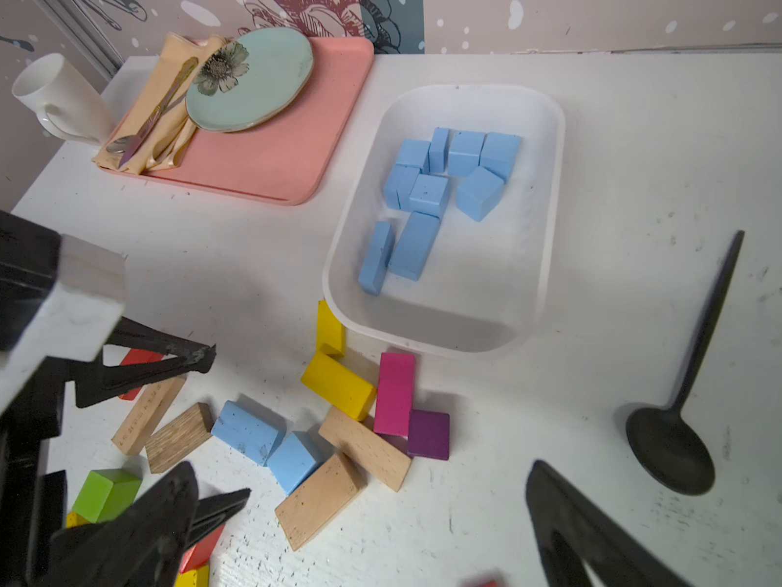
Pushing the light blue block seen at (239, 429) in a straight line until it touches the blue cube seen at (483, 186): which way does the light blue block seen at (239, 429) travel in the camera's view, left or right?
right
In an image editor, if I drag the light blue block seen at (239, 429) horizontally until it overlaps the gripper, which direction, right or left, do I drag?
right
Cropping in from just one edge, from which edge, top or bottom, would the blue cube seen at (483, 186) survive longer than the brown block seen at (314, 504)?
bottom
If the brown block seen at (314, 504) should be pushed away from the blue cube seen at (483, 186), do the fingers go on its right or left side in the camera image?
right
